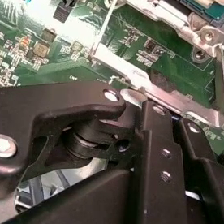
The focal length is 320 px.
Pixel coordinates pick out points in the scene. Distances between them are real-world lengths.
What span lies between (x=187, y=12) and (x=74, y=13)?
0.193 feet

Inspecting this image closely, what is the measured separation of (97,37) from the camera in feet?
0.555

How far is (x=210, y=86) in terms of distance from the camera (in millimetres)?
187

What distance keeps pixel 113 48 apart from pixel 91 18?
21 millimetres

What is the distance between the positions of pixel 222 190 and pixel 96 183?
0.036 metres

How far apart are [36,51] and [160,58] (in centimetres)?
6.9

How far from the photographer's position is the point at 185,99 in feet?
0.550

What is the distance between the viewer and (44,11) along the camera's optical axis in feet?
0.564

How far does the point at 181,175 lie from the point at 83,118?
0.120ft

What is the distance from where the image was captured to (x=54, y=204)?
70 mm

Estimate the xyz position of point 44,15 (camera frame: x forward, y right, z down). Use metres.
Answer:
(0.173, -0.036, -0.051)

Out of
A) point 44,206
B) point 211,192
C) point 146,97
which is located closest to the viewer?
point 44,206

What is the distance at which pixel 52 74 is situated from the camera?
19.1cm

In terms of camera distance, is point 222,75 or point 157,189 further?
point 222,75

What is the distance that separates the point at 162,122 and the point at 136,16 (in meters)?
0.074

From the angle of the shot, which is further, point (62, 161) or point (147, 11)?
point (147, 11)

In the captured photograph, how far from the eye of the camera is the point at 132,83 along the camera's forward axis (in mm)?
159

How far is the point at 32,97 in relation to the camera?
95mm

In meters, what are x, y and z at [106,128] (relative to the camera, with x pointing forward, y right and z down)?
(0.112, -0.002, 0.006)

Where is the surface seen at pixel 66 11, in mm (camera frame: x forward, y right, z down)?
(154, -22, -47)

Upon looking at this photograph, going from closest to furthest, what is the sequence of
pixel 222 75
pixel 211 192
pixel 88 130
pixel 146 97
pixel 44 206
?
pixel 44 206 < pixel 211 192 < pixel 88 130 < pixel 146 97 < pixel 222 75

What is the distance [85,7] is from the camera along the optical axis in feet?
0.555
